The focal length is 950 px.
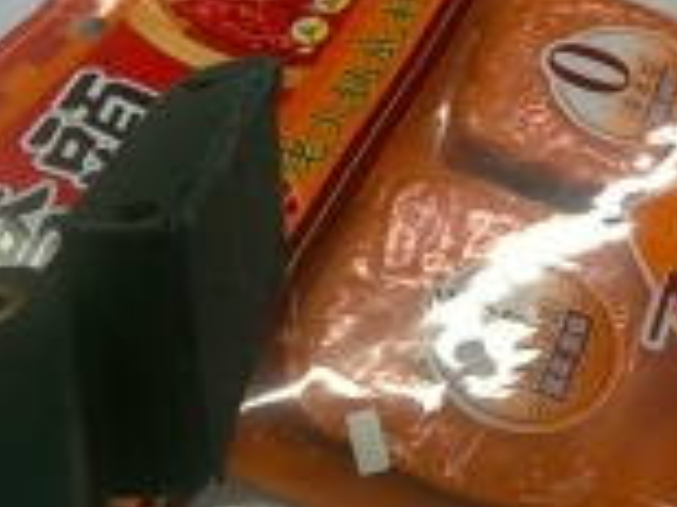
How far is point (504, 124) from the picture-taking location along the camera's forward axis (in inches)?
7.70

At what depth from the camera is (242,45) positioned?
0.218 meters

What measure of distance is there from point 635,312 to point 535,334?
19mm

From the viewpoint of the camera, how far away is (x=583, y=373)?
16.4 centimetres

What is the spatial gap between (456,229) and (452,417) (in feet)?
0.126

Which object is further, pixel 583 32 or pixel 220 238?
pixel 583 32

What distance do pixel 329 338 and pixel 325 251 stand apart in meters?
0.019

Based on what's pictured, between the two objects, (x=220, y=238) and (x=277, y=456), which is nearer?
(x=220, y=238)

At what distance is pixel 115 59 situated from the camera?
215 millimetres

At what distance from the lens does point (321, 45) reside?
8.58 inches

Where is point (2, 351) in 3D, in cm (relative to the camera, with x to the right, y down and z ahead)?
(-2.4, 0.7, 7.3)

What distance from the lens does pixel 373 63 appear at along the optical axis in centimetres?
21.0

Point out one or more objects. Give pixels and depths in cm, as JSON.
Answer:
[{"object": "orange packet", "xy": [591, 338], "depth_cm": 16.7}]

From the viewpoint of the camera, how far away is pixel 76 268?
0.079 m

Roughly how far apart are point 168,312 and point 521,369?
0.098 meters

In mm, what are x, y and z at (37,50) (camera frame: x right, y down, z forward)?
(-65, -45, 214)

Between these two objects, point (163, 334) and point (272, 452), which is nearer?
point (163, 334)

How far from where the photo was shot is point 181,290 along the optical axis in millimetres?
79
